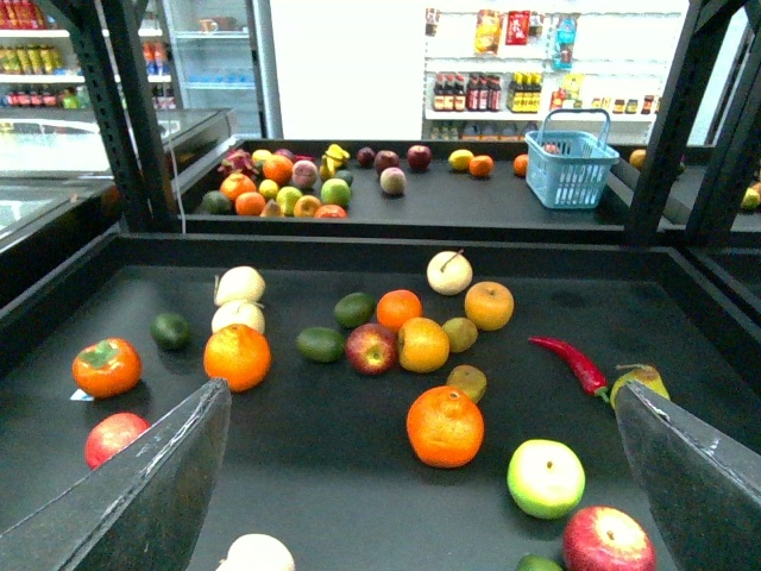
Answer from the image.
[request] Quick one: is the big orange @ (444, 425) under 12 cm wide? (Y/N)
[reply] Y
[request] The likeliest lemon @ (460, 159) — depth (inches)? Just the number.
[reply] 71.5
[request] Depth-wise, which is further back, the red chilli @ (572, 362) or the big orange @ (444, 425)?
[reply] red chilli
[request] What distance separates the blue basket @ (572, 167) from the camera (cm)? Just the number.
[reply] 138.2
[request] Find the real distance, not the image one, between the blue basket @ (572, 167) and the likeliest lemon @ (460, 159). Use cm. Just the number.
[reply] 52.3
